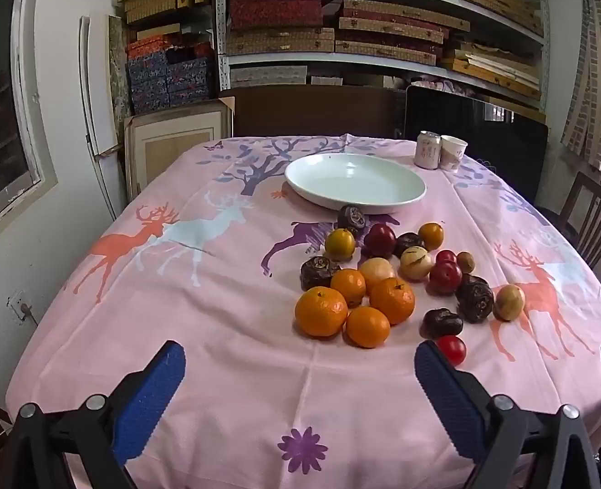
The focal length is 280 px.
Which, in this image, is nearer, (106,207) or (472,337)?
(472,337)

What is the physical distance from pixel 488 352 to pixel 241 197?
439 mm

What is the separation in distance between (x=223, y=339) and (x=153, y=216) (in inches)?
11.73

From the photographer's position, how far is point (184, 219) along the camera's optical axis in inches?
16.64

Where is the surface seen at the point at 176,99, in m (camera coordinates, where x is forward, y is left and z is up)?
(1.341, 0.699, 0.845)

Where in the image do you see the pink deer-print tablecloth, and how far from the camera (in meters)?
[221, 330], 0.252 meters

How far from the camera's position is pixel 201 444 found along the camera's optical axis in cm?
15.4

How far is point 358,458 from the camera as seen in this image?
0.146 meters

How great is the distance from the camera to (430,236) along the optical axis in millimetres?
351

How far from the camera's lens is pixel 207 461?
143 mm

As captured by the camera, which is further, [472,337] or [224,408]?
[472,337]

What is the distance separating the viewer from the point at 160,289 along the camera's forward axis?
29.1 cm

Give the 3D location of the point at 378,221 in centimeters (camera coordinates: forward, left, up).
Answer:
(42.4, -12.0, 3.7)

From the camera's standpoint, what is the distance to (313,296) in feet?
0.796

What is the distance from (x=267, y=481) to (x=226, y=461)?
1.27 inches

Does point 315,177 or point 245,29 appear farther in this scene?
point 245,29

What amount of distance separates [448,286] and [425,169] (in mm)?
461

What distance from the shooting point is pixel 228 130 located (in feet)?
4.291

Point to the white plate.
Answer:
(303, 184)
